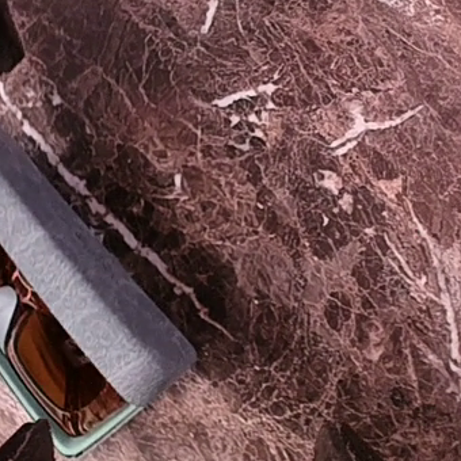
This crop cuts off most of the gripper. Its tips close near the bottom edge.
(1) Which way must you shift to be aligned with the lid @ (109, 316): left or right? Answer in a sentence.
Solution: The lateral correction needed for the lid @ (109, 316) is to the left.
(2) From the wrist camera view, is the teal case @ (69, 448) on the gripper's left side? Answer yes or no.
Solution: Yes
(3) How far from the camera would you say the teal case @ (69, 448) is, in cm? Round it. Answer in a sentence.
Solution: The teal case @ (69, 448) is at a depth of 19 cm.
(4) what is distance of the lid @ (109, 316) to the camera
I need it in cm. Round it. Answer in a sentence.
Solution: By my estimate, the lid @ (109, 316) is 15 cm from the camera.
(5) Tell me whether the hand should shift up or down, as the wrist camera sees it, to point at the teal case @ (69, 448). Answer in a sentence.
Solution: The gripper, to aim squarely at the teal case @ (69, 448), must move in the image down.
